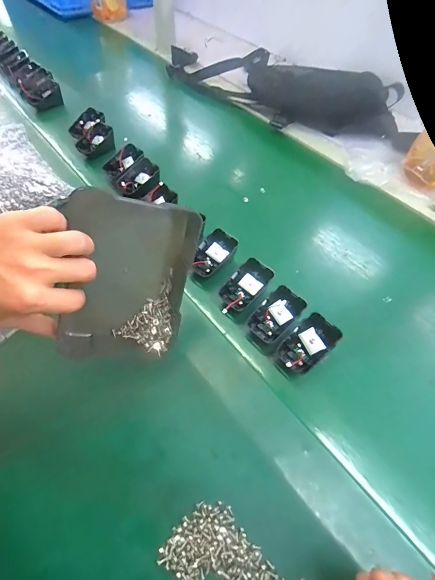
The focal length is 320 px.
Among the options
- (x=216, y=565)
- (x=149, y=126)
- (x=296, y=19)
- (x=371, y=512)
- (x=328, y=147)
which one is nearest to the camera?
(x=216, y=565)

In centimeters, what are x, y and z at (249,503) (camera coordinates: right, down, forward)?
(2.9, 19.4, 28.9)

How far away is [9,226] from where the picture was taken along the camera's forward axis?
0.238 meters

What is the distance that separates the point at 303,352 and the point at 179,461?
0.575 feet

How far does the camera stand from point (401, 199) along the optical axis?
53.9 cm

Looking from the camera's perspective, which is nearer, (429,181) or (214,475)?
(214,475)

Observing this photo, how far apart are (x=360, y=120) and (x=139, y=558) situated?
75.1 centimetres

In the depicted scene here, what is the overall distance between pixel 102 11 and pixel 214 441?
1.259 m

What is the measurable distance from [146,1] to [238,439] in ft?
4.681

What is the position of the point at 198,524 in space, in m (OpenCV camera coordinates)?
(-0.016, 0.205, 0.278)

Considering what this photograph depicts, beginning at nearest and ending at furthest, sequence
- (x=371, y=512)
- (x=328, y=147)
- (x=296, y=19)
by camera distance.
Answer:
(x=371, y=512)
(x=328, y=147)
(x=296, y=19)

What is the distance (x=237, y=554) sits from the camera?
0.268 metres

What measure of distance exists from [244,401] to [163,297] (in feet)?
0.470

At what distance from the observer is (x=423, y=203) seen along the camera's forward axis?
1.758ft

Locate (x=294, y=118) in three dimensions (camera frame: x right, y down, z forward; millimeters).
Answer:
(157, -351, 652)

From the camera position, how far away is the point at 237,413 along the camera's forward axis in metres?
0.331

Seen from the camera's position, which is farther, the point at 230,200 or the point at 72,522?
the point at 230,200

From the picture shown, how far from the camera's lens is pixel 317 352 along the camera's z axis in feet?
1.189

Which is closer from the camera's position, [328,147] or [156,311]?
[156,311]

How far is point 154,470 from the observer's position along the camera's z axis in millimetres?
299

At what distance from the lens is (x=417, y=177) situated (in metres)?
0.553

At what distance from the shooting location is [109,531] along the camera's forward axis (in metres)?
0.277

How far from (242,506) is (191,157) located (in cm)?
94.5
